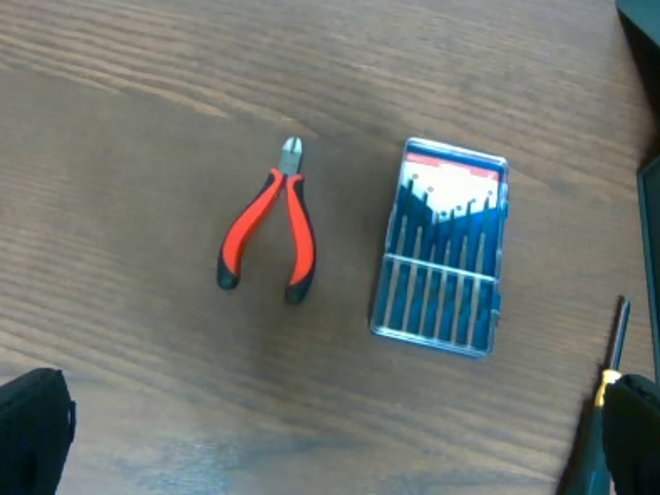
Prompt: The black-handled screwdriver @ 582,474 is where the pliers @ 285,176 has to end up. Which way does it move, left or right?
Response: right

Prompt: which way does the black-handled screwdriver @ 582,474 move in the image to get to the pliers @ 285,176, up or down?
Response: up

